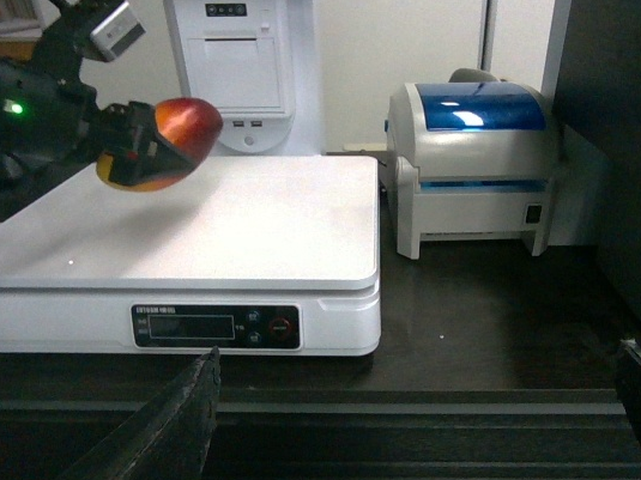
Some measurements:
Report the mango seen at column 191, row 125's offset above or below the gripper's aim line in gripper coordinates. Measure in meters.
down: 0.035
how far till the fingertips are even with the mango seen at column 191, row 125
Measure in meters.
0.314
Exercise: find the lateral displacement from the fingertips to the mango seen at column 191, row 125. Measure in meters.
left: 0.159
